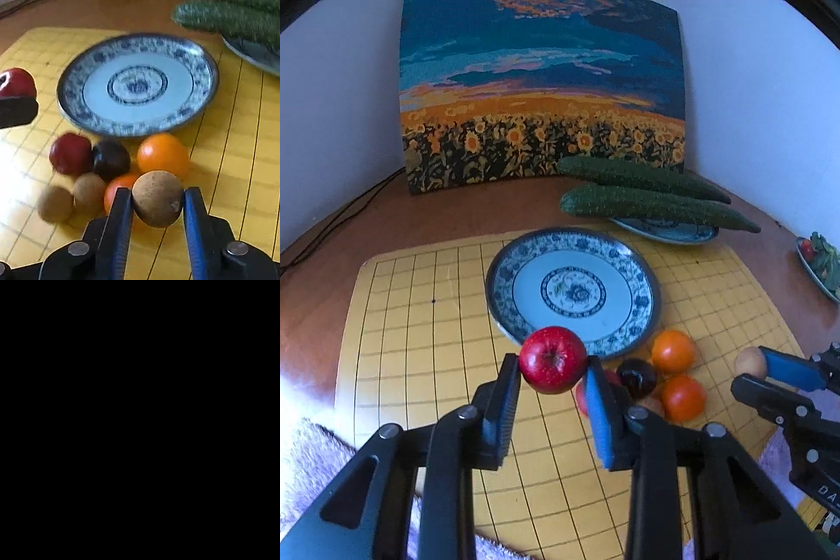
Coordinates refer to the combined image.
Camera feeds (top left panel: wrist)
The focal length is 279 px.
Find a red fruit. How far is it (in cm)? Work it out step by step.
Position in the image: (70, 154)
Edge pixels: (66, 175), (77, 133)
Span in pixels = sqrt((77 - 66)^2 + (175 - 133)^2) = 43 px
Physical span: about 3.0 cm
Depth = focal length * physical span / span in pixels = 279 * 3.0 / 43 = 19.5 cm
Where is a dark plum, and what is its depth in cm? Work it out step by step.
Position in the image: (110, 158)
Edge pixels: (96, 174), (124, 146)
Span in pixels = sqrt((124 - 96)^2 + (174 - 146)^2) = 40 px
Physical span: about 2.7 cm
Depth = focal length * physical span / span in pixels = 279 * 2.7 / 40 = 18.8 cm
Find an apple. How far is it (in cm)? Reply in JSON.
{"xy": [14, 83], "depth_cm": 15.8}
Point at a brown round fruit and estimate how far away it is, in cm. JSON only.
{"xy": [158, 198], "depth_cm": 11.1}
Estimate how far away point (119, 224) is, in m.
0.093
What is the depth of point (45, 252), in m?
0.159
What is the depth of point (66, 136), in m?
0.189
